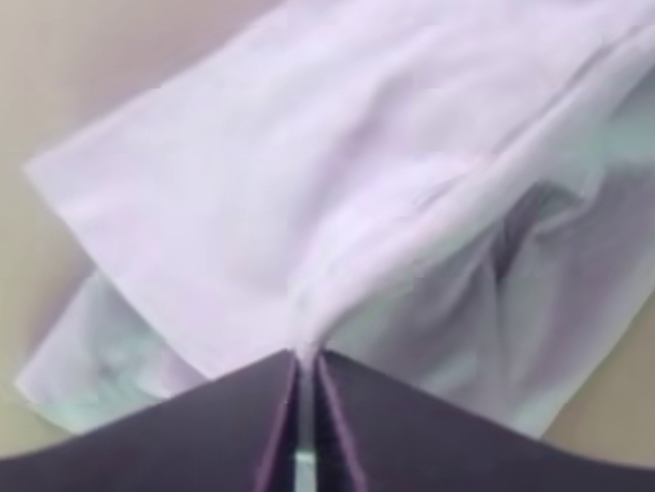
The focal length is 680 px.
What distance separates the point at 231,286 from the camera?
0.603 ft

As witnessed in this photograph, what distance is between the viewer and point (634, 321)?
260 mm

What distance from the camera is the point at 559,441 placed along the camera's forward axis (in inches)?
9.88

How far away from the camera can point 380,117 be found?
0.197 m

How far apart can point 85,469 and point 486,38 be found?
0.186 metres

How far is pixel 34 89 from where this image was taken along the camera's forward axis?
23.9 cm

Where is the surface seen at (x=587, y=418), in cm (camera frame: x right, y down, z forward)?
(10.4, 7.0, 25.3)

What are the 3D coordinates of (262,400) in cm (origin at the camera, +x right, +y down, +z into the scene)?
(-0.8, 1.9, 8.1)

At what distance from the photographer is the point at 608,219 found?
25.3 centimetres

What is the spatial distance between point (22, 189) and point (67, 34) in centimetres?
6.4

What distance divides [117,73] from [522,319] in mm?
176

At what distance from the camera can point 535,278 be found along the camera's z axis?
0.240 metres

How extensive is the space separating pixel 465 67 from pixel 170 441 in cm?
16.5

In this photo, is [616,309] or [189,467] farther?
[616,309]

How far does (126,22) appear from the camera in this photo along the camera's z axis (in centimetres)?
24.7

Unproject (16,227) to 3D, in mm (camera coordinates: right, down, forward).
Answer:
(-115, -6, 233)

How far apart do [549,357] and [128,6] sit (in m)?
0.210

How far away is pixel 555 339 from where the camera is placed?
0.242m

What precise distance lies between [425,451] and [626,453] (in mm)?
233
